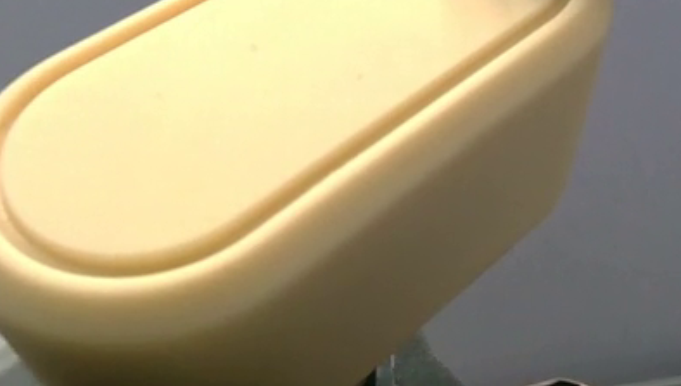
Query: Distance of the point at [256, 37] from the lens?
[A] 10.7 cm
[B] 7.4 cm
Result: [B]
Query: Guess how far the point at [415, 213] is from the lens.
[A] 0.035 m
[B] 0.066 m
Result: [B]
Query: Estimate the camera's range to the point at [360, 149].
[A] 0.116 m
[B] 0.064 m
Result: [B]
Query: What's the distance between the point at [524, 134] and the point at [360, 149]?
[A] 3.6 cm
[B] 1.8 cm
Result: [B]
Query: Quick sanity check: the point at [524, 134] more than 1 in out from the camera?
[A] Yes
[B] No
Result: [A]
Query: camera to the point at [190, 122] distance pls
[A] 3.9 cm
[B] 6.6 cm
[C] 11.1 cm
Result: [B]
